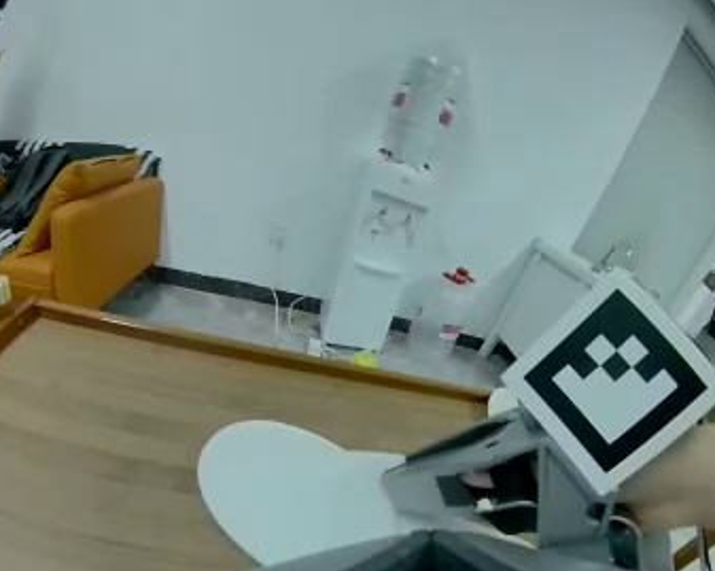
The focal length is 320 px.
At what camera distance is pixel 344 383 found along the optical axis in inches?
12.33

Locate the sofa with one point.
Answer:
[109,238]

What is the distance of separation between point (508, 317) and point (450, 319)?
0.46 meters

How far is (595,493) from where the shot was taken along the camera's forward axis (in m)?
0.08

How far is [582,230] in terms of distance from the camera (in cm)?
169.8

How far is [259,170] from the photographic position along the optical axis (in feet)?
4.96

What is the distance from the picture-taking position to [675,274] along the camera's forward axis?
1.90 m

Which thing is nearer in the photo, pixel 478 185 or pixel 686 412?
pixel 686 412

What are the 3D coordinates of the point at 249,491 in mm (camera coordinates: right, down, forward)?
(-73, 123, 172)

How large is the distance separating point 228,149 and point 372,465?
62.23 inches

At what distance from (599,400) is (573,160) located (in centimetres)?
189.7

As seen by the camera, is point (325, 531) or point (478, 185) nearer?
point (325, 531)

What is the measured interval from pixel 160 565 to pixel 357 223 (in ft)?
4.22

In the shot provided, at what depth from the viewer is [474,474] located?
126mm

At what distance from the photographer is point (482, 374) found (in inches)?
67.68

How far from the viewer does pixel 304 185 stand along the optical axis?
60.85 inches

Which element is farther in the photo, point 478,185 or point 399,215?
point 478,185

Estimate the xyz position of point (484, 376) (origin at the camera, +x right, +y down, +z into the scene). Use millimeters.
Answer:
(742, 517, 1713)
